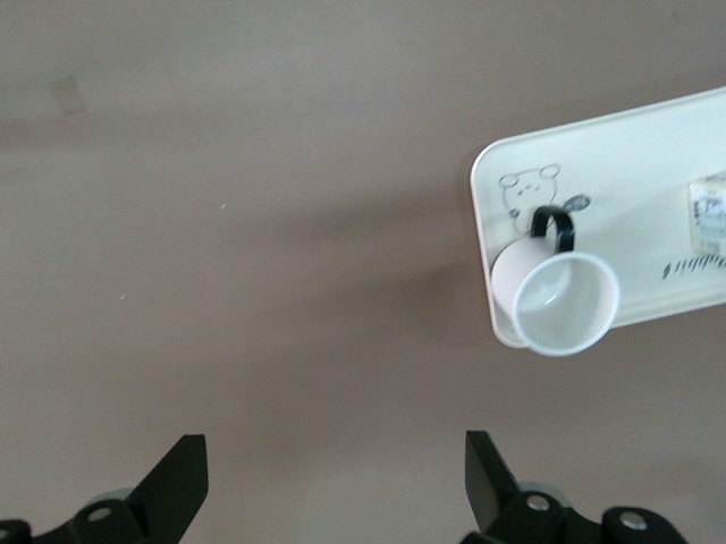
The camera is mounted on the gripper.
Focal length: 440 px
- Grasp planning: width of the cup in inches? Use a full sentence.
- A gripper closing on the cup needs an opening of about 3.4 inches.
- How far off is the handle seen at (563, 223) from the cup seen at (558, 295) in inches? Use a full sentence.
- The cup seen at (558, 295) and the handle seen at (563, 223) are 4.7 inches apart.
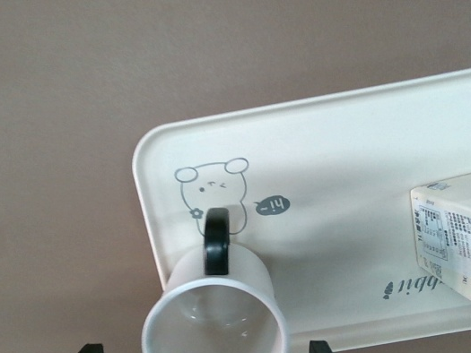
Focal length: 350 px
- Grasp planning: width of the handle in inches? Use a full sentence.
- A gripper closing on the handle needs an opening of about 0.6 inches.
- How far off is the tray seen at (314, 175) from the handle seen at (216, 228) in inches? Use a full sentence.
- The handle seen at (216, 228) and the tray seen at (314, 175) are 4.1 inches apart.
